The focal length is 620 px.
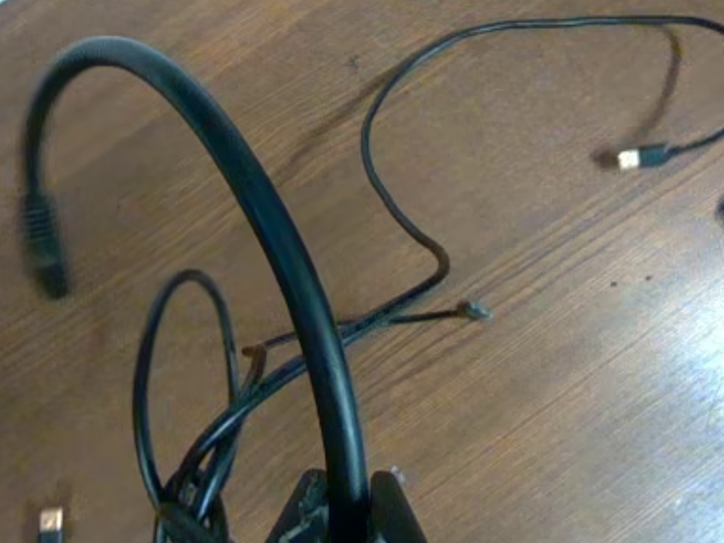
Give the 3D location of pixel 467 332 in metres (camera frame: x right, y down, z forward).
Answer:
(0.076, 0.043, 0.439)

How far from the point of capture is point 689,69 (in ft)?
1.550

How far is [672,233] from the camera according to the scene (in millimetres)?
452

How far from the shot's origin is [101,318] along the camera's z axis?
437mm

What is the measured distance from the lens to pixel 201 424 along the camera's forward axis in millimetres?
426

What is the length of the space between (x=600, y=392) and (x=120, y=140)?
395 millimetres

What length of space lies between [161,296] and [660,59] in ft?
1.365

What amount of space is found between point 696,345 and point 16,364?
0.488 meters

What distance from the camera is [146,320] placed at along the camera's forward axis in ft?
1.435

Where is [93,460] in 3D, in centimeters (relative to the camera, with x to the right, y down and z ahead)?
(-18.7, 13.2, 42.2)

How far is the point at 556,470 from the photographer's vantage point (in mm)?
426

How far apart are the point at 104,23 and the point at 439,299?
1.083ft

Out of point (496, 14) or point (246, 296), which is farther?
point (496, 14)

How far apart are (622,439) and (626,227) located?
15.3 cm

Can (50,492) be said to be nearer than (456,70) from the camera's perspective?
Yes

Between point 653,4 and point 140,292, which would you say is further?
point 653,4

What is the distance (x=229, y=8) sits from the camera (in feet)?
1.561

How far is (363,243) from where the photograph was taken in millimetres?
448

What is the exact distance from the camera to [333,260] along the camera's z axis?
44.6cm

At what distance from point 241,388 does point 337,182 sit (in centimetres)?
16.4

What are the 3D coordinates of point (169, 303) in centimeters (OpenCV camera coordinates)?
(-13.8, 2.3, 44.0)
